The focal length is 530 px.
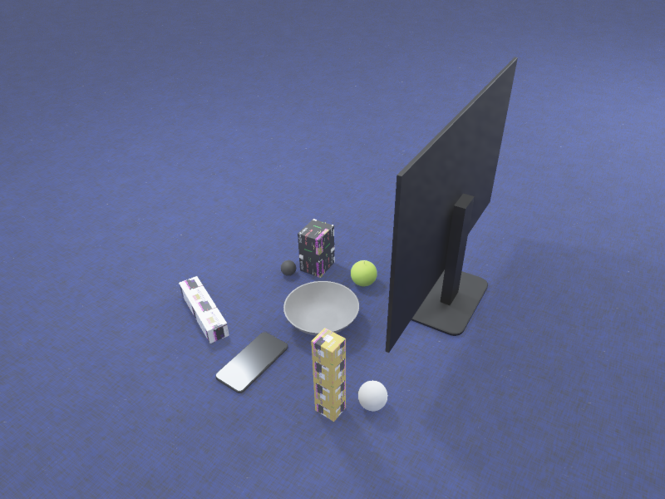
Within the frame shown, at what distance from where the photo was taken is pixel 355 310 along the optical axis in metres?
1.207

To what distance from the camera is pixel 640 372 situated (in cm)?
110.2

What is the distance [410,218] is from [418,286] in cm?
22.0

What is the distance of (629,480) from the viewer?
0.916 metres

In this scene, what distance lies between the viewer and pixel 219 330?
117.8 cm

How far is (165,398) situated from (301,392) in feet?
0.888

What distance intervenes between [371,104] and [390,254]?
1.040 m

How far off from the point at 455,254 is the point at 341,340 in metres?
0.382

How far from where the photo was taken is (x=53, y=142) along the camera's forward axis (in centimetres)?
200.9

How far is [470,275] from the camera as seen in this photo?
1.340 meters

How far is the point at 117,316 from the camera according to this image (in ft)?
4.122

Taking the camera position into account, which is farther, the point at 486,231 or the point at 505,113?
the point at 486,231

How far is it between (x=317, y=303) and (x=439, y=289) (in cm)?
29.9

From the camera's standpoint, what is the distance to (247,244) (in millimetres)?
1477

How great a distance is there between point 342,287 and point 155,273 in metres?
0.499

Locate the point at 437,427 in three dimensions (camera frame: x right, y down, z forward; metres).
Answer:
(0.198, 0.336, 1.004)

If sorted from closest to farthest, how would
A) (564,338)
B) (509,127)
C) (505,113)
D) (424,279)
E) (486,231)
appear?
(424,279)
(564,338)
(505,113)
(486,231)
(509,127)

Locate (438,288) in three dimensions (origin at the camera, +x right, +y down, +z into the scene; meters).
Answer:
(0.259, 0.094, 1.304)

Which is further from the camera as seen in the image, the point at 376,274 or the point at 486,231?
the point at 486,231

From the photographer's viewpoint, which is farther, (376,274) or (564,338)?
(376,274)

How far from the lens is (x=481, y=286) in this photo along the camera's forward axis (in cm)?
130.6

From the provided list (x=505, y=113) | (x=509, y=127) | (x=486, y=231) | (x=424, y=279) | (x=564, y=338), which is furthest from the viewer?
(x=509, y=127)

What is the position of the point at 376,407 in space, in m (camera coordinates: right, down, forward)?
(0.084, 0.299, 1.008)
